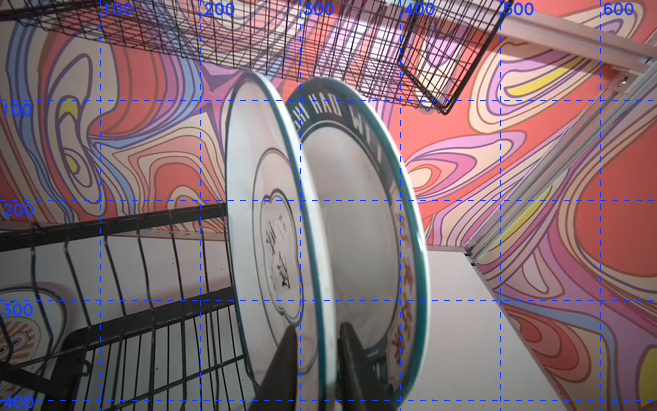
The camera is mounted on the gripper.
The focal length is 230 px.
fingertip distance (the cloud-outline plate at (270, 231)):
8.6 centimeters
